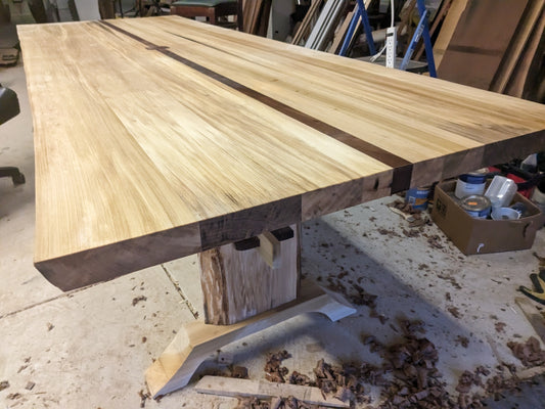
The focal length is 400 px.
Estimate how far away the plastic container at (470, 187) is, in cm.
160.4
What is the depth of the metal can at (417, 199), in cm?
178.2
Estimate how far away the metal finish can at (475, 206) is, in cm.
152.6
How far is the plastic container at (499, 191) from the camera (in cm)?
159.1
